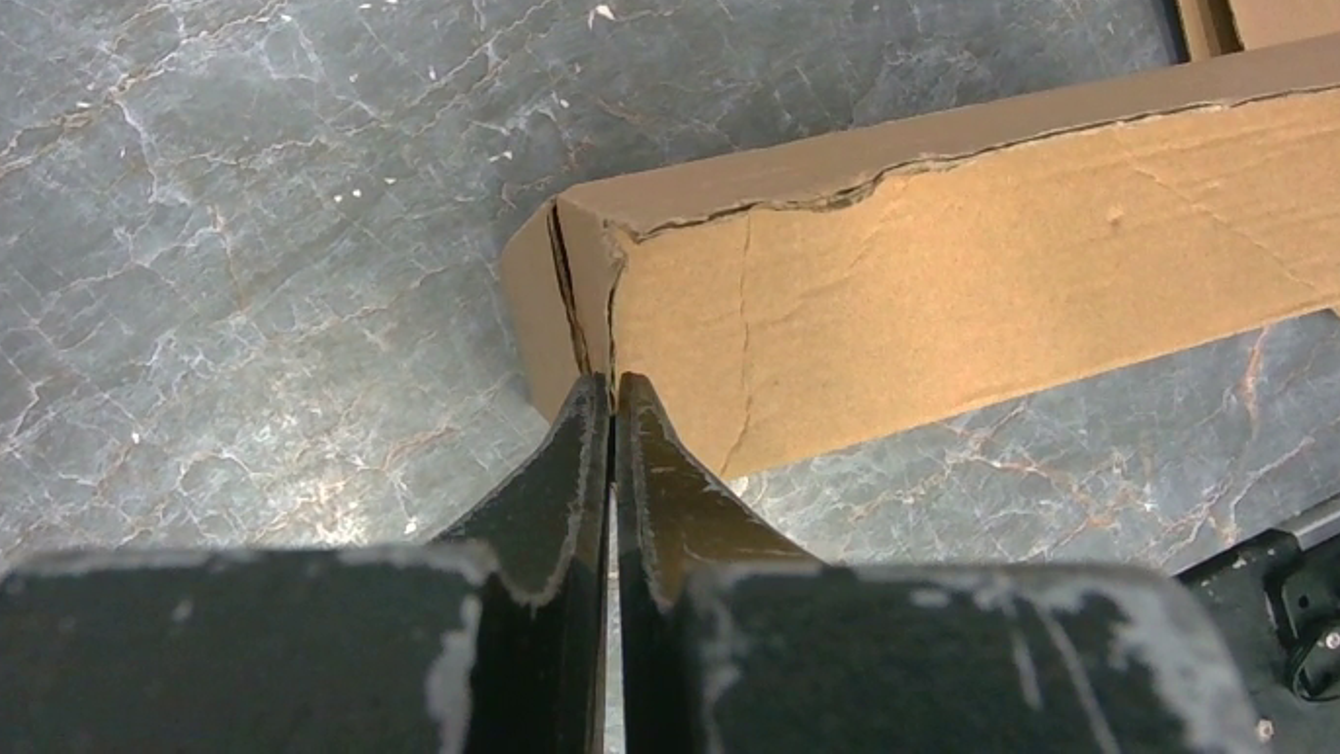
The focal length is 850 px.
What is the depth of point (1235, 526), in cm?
40.8
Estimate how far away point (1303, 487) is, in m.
0.42
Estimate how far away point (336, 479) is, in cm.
32.5
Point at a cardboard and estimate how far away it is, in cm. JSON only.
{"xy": [850, 284], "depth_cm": 17.0}
